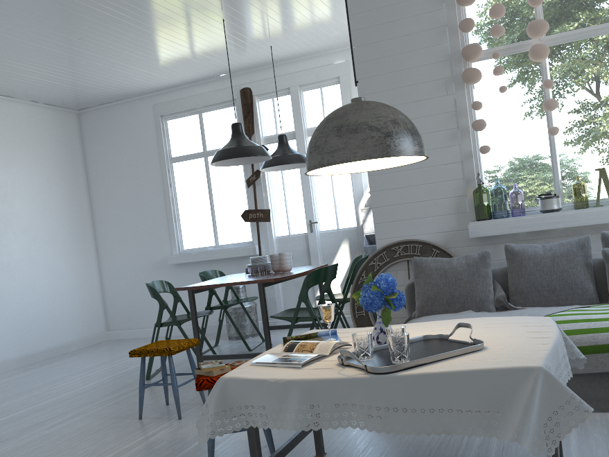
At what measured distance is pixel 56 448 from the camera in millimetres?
4339

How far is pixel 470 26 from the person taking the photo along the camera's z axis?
5.18 m

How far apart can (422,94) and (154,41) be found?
10.9 ft

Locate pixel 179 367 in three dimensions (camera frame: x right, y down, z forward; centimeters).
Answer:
(-139, 154, 674)

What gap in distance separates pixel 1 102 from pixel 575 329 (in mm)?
7820

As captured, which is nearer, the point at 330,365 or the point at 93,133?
the point at 330,365

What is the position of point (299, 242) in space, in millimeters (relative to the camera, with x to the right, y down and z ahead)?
(-67, 195, 8568)

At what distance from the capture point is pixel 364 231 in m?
7.49

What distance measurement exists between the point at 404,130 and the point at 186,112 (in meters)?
6.84

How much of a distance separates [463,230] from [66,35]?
4.55 meters

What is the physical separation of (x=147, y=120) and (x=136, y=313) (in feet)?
9.76

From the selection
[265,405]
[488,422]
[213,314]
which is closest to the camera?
[488,422]

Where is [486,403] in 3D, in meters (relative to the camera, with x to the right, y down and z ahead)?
(0.69, 0.67, 2.31)

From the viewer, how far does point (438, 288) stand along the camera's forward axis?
190 inches

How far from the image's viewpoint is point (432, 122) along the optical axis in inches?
215

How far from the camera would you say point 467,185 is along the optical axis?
536cm

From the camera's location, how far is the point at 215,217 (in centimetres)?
908

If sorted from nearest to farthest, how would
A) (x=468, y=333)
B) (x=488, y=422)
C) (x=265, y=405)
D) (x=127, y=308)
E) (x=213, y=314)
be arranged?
(x=488, y=422) → (x=265, y=405) → (x=468, y=333) → (x=213, y=314) → (x=127, y=308)

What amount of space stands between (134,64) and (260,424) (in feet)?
20.6

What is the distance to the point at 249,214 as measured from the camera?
8550mm

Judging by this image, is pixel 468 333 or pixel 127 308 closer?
pixel 468 333

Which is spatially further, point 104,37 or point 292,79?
point 292,79

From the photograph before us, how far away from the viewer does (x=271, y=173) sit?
8704mm
